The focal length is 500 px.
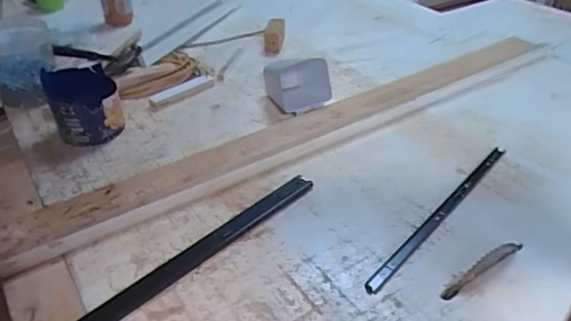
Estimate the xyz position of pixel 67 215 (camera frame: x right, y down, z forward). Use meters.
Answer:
(-0.346, 0.088, 0.795)

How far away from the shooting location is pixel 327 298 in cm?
68.1

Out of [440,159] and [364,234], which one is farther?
[440,159]

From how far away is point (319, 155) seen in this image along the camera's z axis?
0.923 metres

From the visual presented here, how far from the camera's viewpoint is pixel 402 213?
2.682 feet

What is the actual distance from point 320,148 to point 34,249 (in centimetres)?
50.2

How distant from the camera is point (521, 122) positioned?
1.012 metres

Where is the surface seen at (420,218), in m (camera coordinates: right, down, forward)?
(0.218, 0.093, 0.806)

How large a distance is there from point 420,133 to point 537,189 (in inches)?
9.55

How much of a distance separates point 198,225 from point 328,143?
0.984 ft

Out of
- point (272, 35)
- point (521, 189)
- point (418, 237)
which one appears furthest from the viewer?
point (272, 35)

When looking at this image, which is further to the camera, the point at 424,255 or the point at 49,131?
the point at 49,131

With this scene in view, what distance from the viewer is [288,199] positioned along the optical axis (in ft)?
2.763

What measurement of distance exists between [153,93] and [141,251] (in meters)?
0.453

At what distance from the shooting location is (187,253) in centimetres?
75.1

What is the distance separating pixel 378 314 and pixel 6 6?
1312 mm

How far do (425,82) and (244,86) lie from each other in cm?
41.0

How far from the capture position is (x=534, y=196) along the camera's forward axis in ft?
2.721

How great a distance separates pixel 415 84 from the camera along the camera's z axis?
3.693 ft

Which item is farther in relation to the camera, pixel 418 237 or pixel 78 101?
pixel 78 101

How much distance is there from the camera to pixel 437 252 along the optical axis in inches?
29.46

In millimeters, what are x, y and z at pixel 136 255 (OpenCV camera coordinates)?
(-223, 143, 749)

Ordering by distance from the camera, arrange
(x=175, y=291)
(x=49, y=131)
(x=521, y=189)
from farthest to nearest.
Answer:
(x=49, y=131)
(x=521, y=189)
(x=175, y=291)
